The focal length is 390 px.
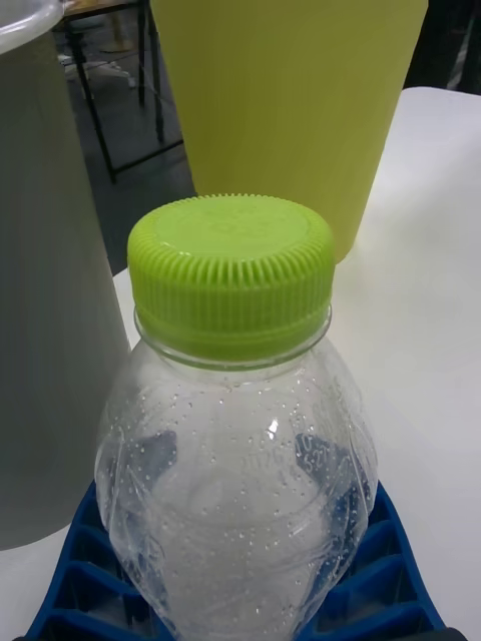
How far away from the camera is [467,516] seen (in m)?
0.229

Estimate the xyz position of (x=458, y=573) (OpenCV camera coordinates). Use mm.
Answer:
(118, 135, 210)

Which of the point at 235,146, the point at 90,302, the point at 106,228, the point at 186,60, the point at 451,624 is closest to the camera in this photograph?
the point at 90,302

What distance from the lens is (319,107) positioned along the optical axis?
25.4 cm

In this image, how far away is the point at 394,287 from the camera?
363mm

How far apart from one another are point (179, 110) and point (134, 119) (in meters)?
2.661

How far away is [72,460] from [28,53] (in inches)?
7.03

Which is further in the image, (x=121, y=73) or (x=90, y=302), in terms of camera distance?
(x=121, y=73)

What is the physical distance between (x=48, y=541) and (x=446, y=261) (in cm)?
40.0

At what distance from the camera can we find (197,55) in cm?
24.5

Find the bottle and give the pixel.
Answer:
(235,441)

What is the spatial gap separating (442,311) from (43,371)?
0.315 m

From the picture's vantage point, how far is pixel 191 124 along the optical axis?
0.300m

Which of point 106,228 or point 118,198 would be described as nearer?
point 106,228

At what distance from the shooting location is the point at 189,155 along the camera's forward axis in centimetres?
34.3

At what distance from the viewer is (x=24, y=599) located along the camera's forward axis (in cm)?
21.2

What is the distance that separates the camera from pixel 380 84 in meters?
0.261

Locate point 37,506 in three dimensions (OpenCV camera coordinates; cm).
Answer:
(-10.7, 9.8, 20.7)
